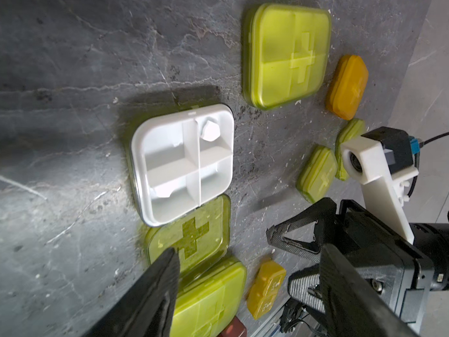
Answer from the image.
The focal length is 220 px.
The small orange box located at (347, 86) is how far from the camera? Estimated at 267 mm.
What's the planar correction from the current tool axis to the small orange box located at (347, 86)? It needs 120 mm right and 20 mm up.
